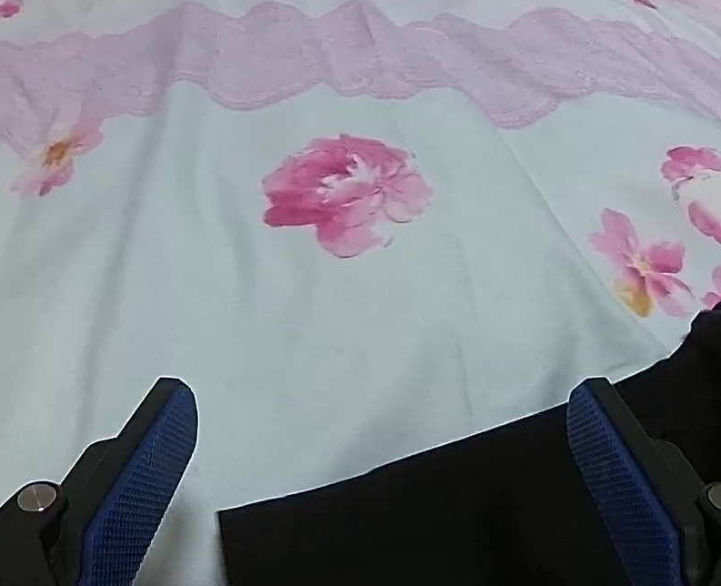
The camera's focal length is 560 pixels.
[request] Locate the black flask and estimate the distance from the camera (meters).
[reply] Black flask not found
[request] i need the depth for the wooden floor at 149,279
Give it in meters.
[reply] No wooden floor in view
[request] Is the point at 716,240 less than 0.1 meters away from where the picture was taken?
[reply] Nope
[request] Where in the image do you see the floral bed sheet, and how far from the camera (in meters)?
[reply] 353,55, 0.313 meters
[request] If you stretched a string from the point at 380,438 straight to the point at 45,361, how long would it be, in meters?
[reply] Approximately 0.122 meters
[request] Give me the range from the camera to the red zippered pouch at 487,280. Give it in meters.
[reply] No red zippered pouch in view
